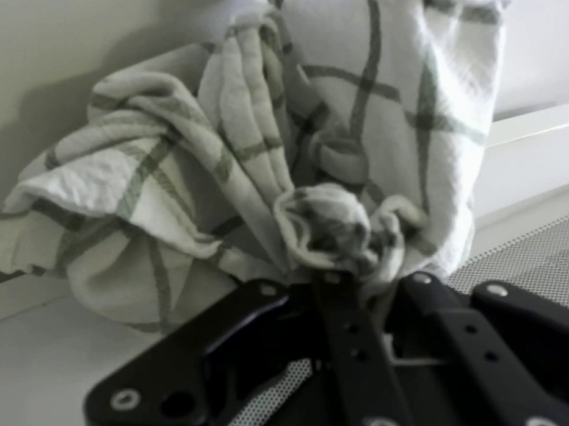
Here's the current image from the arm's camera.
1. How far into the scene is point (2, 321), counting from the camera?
17.7cm
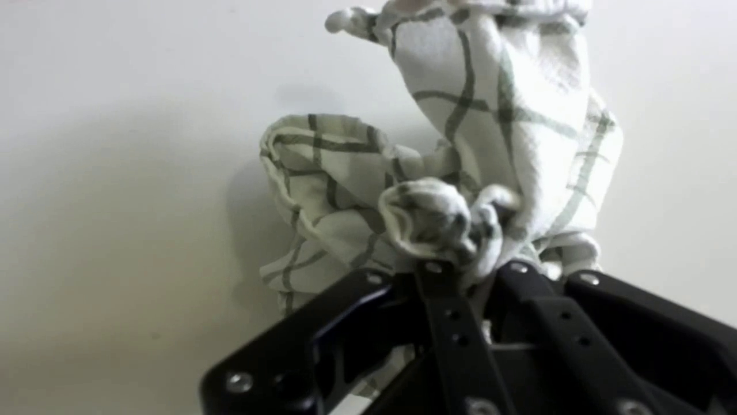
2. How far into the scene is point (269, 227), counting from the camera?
25.7cm
